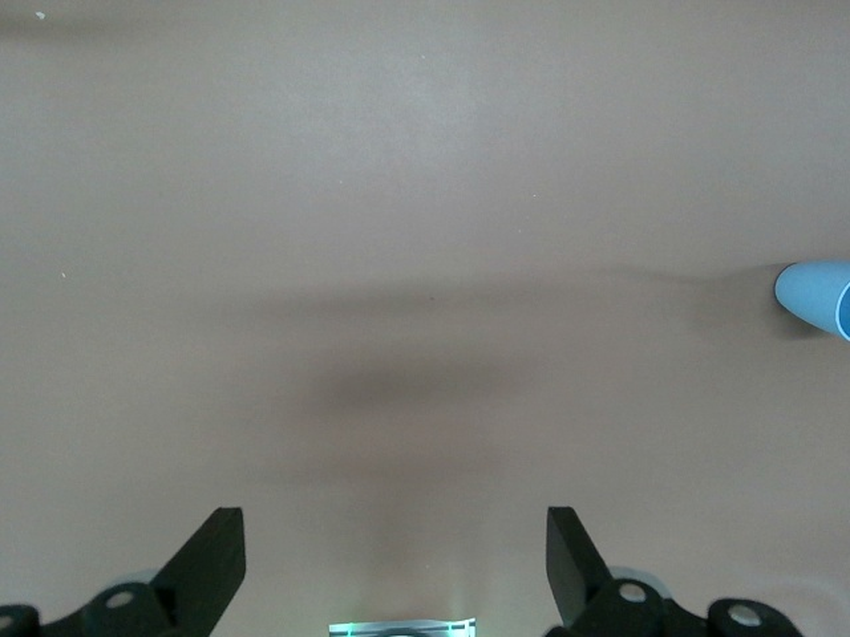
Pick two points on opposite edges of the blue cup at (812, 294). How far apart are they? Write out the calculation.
True size ~ 6.8 cm
Edge pixels: (812, 262), (812, 324)
Apparent size = 324 - 262 = 62 px
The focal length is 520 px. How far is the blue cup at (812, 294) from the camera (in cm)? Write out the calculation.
Depth = focal length * true size / apparent size = 520 * 6.8 / 62 = 57.0 cm
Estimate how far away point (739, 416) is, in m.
0.63
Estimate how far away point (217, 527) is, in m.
0.14
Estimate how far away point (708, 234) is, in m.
0.56
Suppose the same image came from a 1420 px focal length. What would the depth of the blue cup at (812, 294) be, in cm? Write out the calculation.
Depth = focal length * true size / apparent size = 1420 * 6.8 / 62 = 155.7 cm
